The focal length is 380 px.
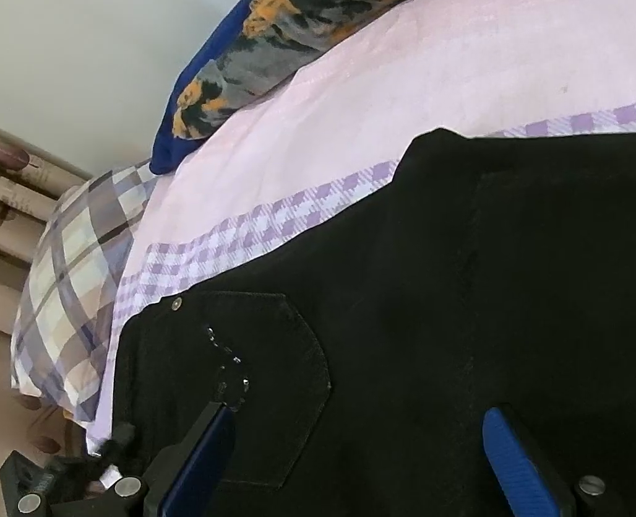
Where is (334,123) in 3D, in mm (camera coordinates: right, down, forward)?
(11, -111, 301)

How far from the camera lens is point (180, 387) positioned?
0.254 meters

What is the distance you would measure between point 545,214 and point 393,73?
0.654 ft

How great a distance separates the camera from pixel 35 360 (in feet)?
1.852

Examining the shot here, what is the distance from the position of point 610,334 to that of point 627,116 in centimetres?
11.4

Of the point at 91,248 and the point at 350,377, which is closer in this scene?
the point at 350,377

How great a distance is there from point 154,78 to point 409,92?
1.910 ft

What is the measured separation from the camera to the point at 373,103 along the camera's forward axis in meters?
0.274

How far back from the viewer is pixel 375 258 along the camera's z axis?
181mm

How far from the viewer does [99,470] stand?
0.720 ft

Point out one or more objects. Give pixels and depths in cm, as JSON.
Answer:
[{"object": "plaid pillow", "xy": [70, 283], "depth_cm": 58.1}, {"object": "lilac bedsheet", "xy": [485, 45], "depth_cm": 21.7}]

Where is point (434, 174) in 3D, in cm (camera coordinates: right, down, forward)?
(5.1, -3.9, 16.5)

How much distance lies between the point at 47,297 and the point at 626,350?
0.800 meters

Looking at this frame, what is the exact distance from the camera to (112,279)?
0.584 m

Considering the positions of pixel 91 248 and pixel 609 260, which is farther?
pixel 91 248

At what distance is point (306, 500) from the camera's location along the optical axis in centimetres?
16.2

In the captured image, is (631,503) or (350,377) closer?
(631,503)

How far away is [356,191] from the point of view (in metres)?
0.242
